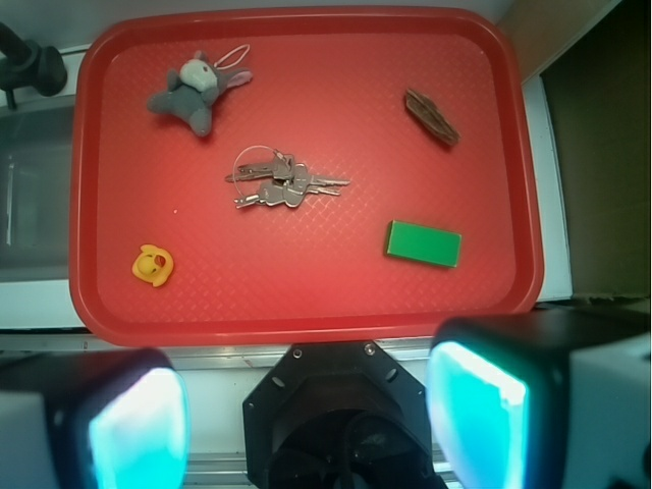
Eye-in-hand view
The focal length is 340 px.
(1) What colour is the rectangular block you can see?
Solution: The rectangular block is green.
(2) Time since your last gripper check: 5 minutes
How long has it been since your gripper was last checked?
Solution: It has been 5 minutes since my last gripper check.
(3) Depth reading at pixel (501, 87), in meters?
Solution: 0.31 m.
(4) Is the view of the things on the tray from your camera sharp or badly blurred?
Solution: Fairly sharp.
(5) I'd like the distance from the camera to the tray at (306, 305). Use meters.
Solution: 0.29 m.
(6) How far is it from the tray at (306, 305) over to the yellow duck at (154, 266), in meters?
Solution: 0.13 m.
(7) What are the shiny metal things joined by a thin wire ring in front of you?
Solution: They are a bunch of keys.
